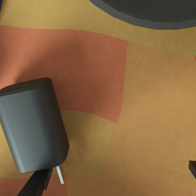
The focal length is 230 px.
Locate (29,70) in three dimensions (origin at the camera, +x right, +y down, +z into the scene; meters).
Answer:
(-0.039, -0.016, 0.132)

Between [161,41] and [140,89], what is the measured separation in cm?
3.0

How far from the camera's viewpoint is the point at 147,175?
15.1cm

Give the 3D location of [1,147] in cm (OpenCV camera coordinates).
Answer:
(-6.1, 3.1, 14.5)

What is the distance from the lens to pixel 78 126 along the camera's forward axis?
14.1cm

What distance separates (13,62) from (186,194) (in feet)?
0.463

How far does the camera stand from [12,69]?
13.1cm

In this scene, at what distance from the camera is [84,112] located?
0.139 m

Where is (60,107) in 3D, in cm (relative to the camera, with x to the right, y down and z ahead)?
(-2.3, 0.6, 13.8)

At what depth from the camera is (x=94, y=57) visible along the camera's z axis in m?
0.130

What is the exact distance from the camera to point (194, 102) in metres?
0.137

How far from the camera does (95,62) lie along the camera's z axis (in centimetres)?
13.1

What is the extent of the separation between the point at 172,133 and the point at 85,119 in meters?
0.055

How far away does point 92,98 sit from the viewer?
5.37 inches

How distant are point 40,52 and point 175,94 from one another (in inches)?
3.25

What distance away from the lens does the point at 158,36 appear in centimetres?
12.7
